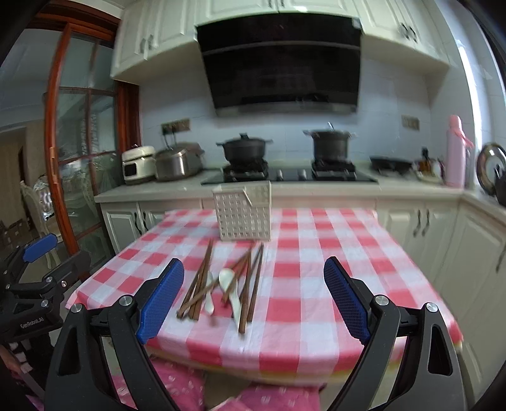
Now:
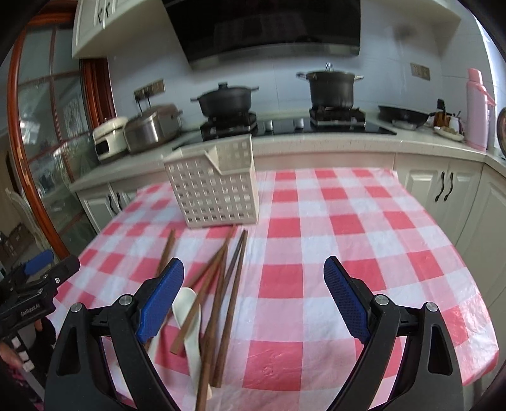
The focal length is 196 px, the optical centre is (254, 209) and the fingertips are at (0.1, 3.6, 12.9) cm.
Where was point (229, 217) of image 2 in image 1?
[252, 234]
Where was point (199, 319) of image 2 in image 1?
[236, 288]
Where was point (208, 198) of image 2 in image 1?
[240, 220]
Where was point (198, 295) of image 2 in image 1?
[235, 275]
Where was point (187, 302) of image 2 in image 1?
[229, 277]
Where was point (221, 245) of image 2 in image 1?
[246, 251]
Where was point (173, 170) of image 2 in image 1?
[219, 199]
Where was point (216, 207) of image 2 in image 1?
[244, 227]
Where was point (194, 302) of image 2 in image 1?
[232, 278]
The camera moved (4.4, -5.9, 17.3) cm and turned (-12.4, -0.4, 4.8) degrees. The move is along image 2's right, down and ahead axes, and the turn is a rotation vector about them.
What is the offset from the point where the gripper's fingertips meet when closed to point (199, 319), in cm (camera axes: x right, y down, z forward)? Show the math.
In image 1: (236, 288)
Lens distortion: too large to triangulate
Estimated depth ≈ 19.8 cm
Right of the camera ≈ -6.5 cm
Down from the camera ≈ 13.1 cm
From the fingertips = (right, down, depth) - fingertips = (-6.5, 13.1, 19.8) - (0.1, 3.6, 12.9) = (-6.6, 9.5, 6.9) cm
Between the fingers? no
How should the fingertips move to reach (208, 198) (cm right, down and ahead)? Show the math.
In image 1: (240, 220)
Lens distortion: small
With the camera's turn undone = (240, 220) rotated by (12.4, 0.4, -4.8) degrees = (240, 178)
Disparity in x = 240 - 208 = 32 px
Pixels from centre = 240 - 254 = -14 px
Depth = (focal length · move right - pixels from centre · move ahead) / disparity = (196 · 4.4 - (-14) · 17.3) / 32 = (862.4 - (-242.2)) / 32 = 1104.6 / 32 = 34.5 cm
Right of the camera = (x - centre x) · depth / focal length = (208 - 254) · 34.5 / 196 = -8.1 cm
Down from the camera = (y - centre y) · depth / focal length = (198 - 209) · 34.5 / 196 = -1.9 cm
From the fingertips = (right, down, depth) - fingertips = (-8.1, -1.9, 34.5) - (0.1, 3.6, 12.9) = (-8.2, -5.5, 21.6) cm
Between the fingers? no
